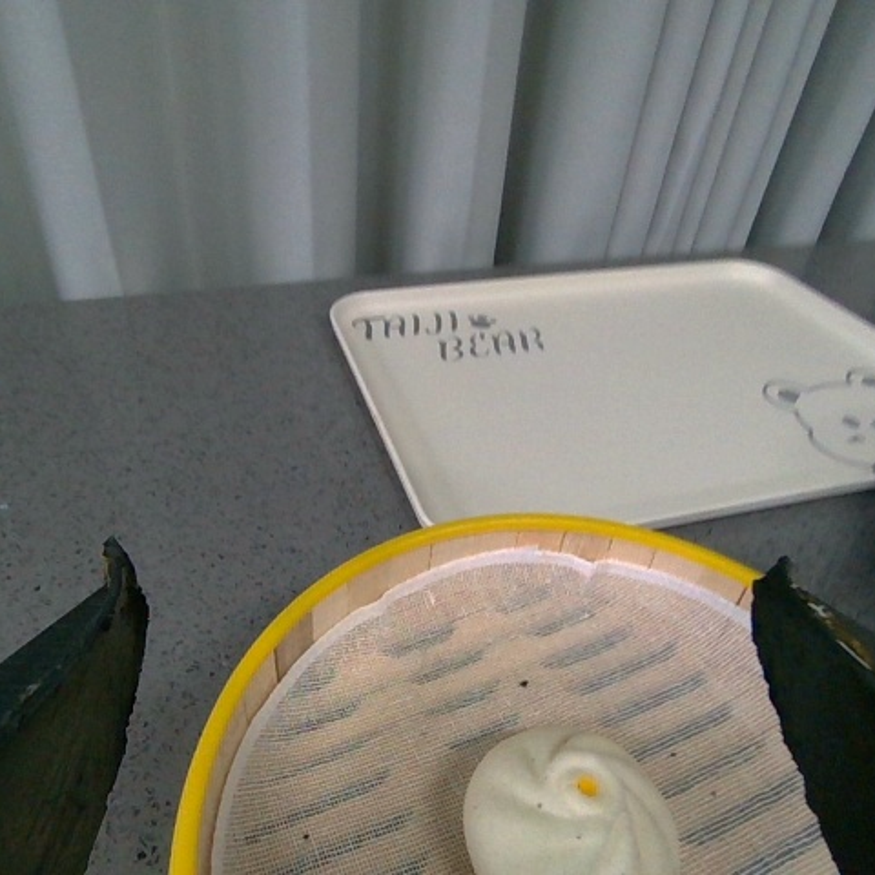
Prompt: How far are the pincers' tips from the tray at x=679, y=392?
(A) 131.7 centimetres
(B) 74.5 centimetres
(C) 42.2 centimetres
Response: (C)

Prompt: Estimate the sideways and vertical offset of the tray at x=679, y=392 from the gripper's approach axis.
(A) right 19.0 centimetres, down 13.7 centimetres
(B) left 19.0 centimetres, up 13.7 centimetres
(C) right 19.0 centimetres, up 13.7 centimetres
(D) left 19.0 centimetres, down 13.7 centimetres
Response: (A)

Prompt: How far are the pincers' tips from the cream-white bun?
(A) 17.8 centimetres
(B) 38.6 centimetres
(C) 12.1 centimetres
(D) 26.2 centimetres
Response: (C)

